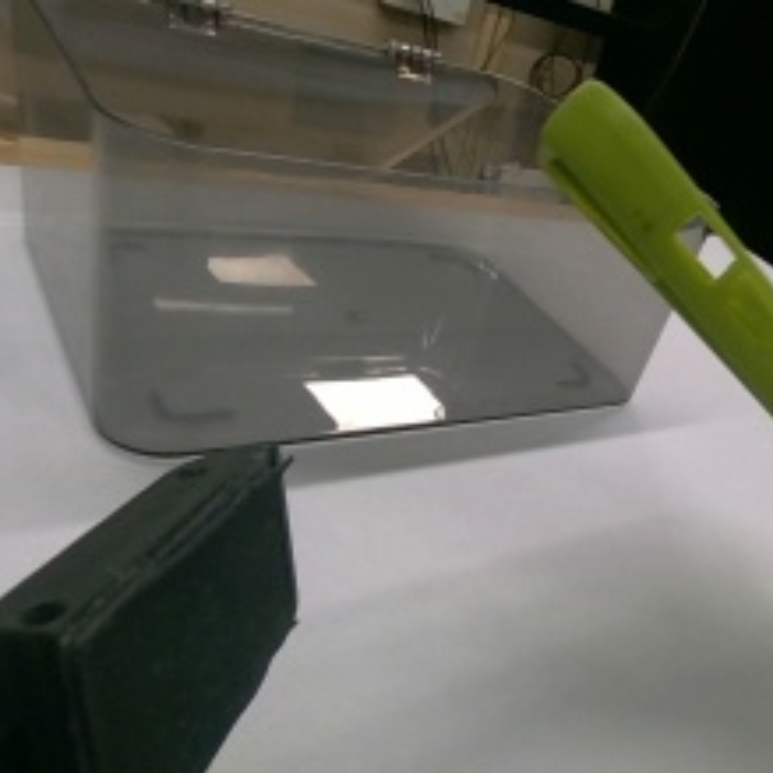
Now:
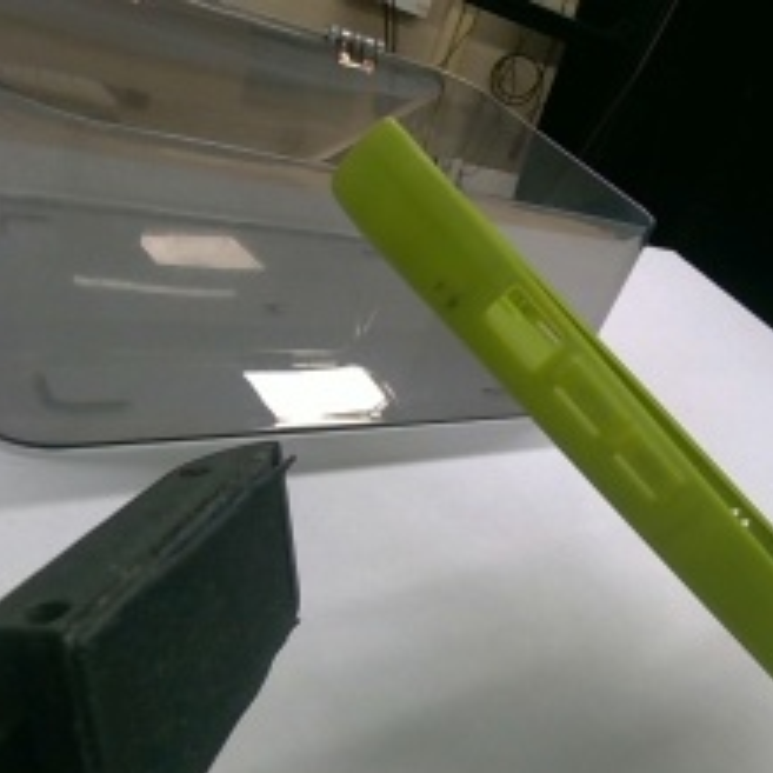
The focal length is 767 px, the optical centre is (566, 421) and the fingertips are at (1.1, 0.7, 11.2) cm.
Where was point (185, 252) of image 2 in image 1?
[274, 269]
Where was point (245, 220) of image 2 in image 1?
[327, 234]
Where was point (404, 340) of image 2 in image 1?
[472, 342]
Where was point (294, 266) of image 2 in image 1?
[369, 275]
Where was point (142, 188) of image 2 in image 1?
[237, 211]
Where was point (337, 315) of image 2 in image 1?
[409, 321]
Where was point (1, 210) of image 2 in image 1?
[110, 241]
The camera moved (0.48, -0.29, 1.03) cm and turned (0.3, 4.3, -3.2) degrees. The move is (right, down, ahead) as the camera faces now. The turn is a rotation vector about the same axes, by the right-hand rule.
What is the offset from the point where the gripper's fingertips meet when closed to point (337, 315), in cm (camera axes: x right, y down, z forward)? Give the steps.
Same point in image 1: (409, 321)
Lens distortion: small, but the shift is too small to rely on once the turn is undone
Depth ≈ 24.2 cm
Right of the camera = (x − centre x) × depth ÷ focal length = (337 − 566) × 24.2 ÷ 767 = -7.2 cm
Down from the camera = (y − centre y) × depth ÷ focal length = (315 − 421) × 24.2 ÷ 767 = -3.3 cm
Offset = (right, down, depth) − fingertips = (-7.2, -3.3, 24.2) − (1.1, 0.7, 11.2) = (-8.3, -4.0, 13.0) cm
Would closing now pinch that exact spot? no
